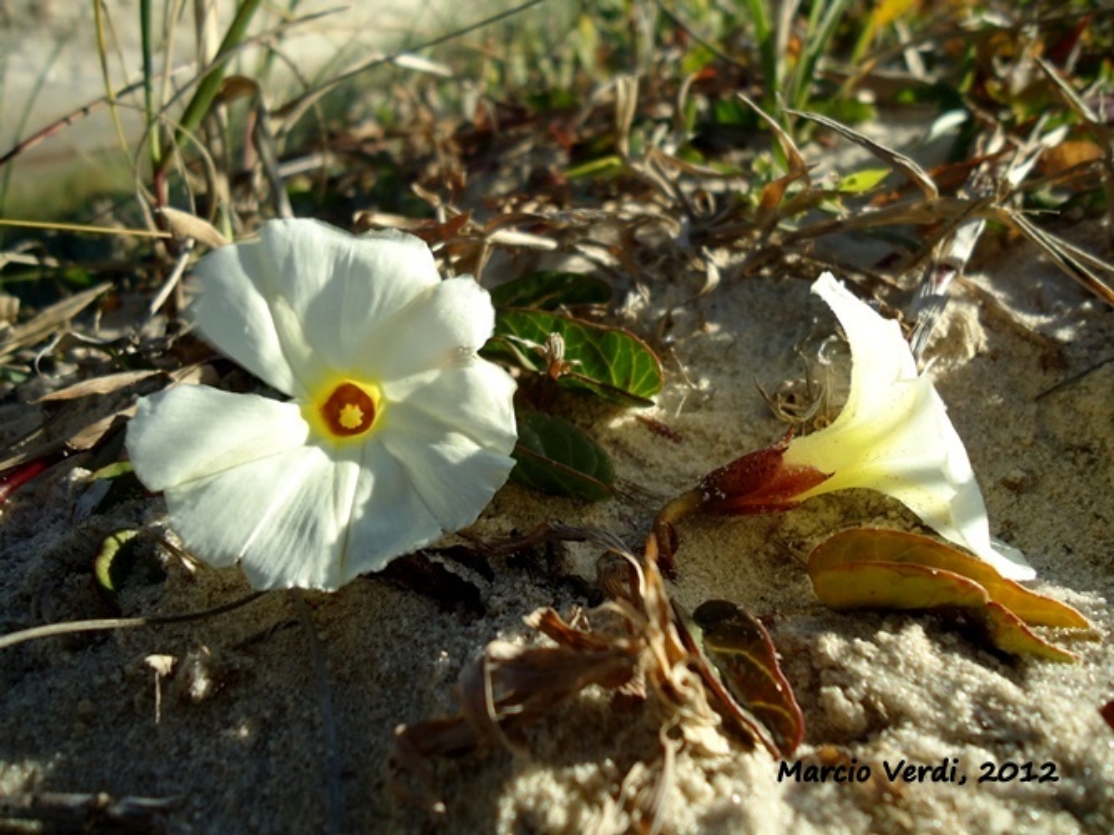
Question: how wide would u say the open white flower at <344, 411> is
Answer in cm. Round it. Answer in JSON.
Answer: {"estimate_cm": 4}

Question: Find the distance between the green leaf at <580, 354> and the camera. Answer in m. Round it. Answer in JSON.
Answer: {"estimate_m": 0.21}

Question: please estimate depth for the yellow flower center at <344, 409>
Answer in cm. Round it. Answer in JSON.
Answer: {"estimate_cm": 18}

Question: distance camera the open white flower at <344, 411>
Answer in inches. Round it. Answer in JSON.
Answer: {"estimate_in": 7}

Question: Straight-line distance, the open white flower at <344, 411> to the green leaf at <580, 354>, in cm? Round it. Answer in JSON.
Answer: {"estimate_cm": 4}

